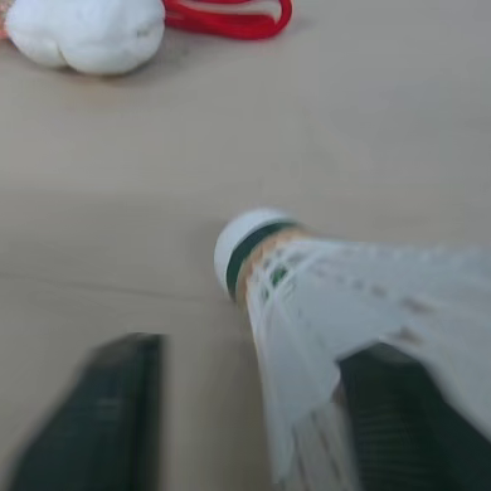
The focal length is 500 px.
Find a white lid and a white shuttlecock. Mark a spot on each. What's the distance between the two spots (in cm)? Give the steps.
White lid: at (249, 220), depth ≈ 13.0 cm
White shuttlecock: at (302, 283), depth ≈ 10.5 cm
Gap across the image ≈ 1.9 cm
Depth gap = 13.0 − 10.5 = 2.5 cm
Distance = √(gap across the image² + depth gap²) = √(1.9² + 2.5²) = 3.1 cm
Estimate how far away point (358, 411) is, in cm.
7.7
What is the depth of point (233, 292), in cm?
12.4
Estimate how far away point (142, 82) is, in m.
0.227
